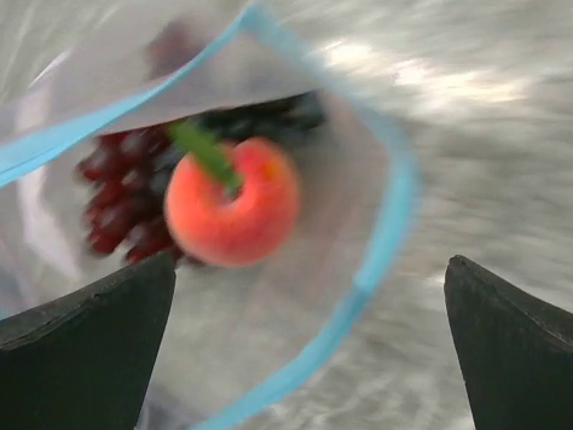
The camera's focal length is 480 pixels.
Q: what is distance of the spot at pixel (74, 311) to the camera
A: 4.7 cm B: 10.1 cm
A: B
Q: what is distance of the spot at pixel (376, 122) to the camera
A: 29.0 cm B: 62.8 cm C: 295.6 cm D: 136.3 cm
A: A
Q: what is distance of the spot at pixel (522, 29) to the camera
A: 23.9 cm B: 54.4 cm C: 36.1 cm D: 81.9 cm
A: A
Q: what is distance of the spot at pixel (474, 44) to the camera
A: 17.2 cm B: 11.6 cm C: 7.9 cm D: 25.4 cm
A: D
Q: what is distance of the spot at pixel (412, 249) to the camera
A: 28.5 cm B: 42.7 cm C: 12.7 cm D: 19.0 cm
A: A
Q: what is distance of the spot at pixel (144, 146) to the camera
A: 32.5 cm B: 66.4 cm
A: A
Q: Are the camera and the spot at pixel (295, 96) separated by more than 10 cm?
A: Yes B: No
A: A
